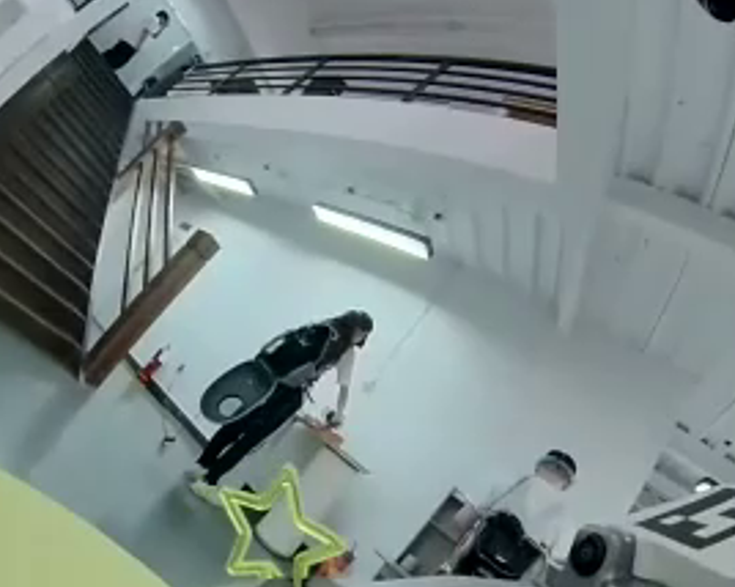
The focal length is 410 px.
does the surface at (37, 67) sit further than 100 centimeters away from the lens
yep
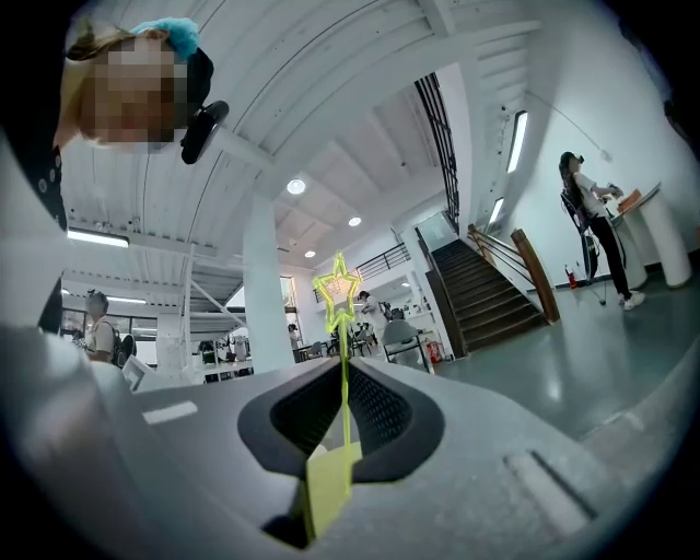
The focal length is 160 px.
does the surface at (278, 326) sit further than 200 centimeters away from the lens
nope
